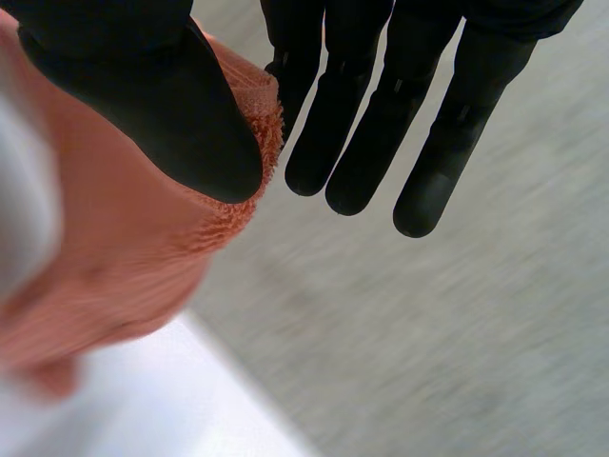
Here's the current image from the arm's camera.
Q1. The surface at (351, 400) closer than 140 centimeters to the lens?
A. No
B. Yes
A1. B

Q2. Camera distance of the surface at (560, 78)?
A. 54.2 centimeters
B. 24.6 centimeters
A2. A

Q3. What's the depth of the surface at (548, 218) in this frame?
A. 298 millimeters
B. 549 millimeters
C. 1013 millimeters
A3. B

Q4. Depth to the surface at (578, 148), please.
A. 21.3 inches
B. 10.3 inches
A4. A

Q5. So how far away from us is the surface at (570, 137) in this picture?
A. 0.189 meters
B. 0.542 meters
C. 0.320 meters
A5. B

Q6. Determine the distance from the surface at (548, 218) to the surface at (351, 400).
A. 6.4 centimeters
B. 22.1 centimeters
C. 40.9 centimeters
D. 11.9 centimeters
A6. C

